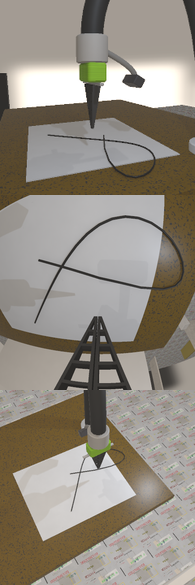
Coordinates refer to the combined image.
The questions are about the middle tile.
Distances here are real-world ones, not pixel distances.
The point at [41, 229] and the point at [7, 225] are 8.6cm apart.
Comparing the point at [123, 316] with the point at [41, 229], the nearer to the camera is the point at [41, 229].
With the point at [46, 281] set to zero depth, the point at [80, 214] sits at -5.9cm.
